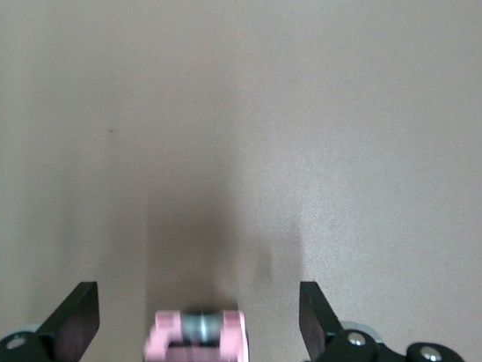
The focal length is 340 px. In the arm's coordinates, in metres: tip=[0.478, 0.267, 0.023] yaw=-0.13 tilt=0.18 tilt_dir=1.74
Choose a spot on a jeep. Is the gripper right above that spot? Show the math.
Jeep: at (195, 337)
Going straight down, the gripper lands at: (204, 275)
Offset right in the image ≈ -0.003 m
Offset up in the image ≈ -0.025 m
Image right, in the arm's axes = (cos(yaw), sin(yaw)) = (cos(-0.13), sin(-0.13)) = (0.992, -0.130)
Image up, in the arm's axes = (-sin(yaw), cos(yaw)) = (0.130, 0.992)
Move = offset right × image right + offset up × image up = -0.003 × (0.992, -0.130) + (-0.025) × (0.130, 0.992) = (-0.006, -0.024) m
Goal = tip + move = (0.478, 0.267) + (-0.006, -0.024) = (0.472, 0.243) m
Distance to move = √((-0.006)² + (-0.024)²) = 0.025 m
Lined up (within 0.02 m)? 0.025 ≥ 0.02, so no
